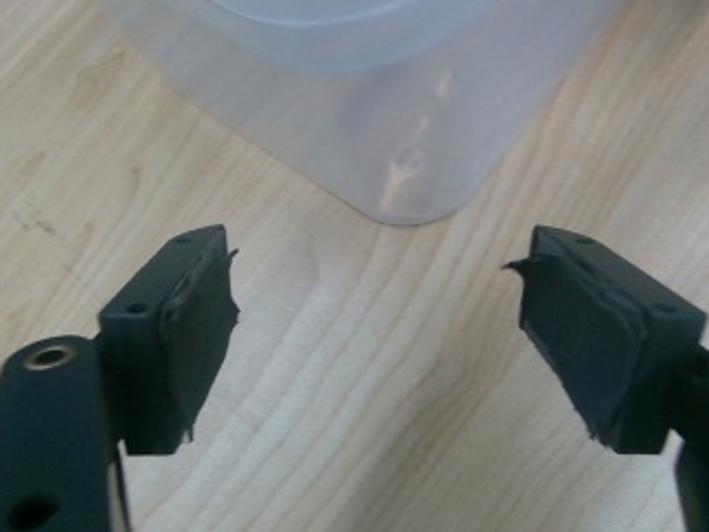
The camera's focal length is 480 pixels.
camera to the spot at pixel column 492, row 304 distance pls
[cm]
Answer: In this image, the depth of the spot at pixel column 492, row 304 is roughly 16.1 cm.
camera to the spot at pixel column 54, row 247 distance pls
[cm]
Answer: In this image, the depth of the spot at pixel column 54, row 247 is roughly 21.4 cm.
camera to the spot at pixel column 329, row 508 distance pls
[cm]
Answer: In this image, the depth of the spot at pixel column 329, row 508 is roughly 15.1 cm.
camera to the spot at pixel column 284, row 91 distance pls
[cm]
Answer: In this image, the depth of the spot at pixel column 284, row 91 is roughly 21.2 cm.
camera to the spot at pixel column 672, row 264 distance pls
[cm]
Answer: In this image, the depth of the spot at pixel column 672, row 264 is roughly 15.2 cm.
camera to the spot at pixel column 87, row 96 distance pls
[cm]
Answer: In this image, the depth of the spot at pixel column 87, row 96 is roughly 24.4 cm.
